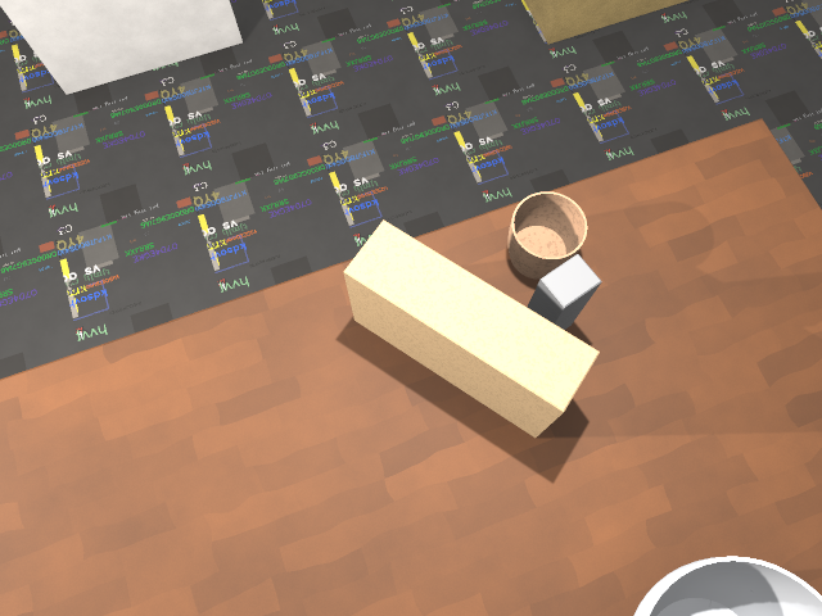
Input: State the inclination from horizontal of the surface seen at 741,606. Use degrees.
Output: about 54°
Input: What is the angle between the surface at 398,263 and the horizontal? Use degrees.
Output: about 0°
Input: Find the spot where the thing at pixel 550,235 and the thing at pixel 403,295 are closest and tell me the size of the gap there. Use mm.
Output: about 47mm
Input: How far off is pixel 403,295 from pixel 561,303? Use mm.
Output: about 87mm
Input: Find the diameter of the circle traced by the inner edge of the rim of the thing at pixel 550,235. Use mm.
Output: about 45mm
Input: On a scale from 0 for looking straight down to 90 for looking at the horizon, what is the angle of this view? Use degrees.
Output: about 20°
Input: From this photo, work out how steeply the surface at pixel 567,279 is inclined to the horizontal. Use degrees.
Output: about 0°
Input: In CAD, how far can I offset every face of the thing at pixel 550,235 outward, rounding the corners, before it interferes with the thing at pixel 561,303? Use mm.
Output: about 12mm
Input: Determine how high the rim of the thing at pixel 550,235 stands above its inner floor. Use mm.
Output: about 39mm
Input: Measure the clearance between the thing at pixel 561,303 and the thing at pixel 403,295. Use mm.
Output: about 13mm
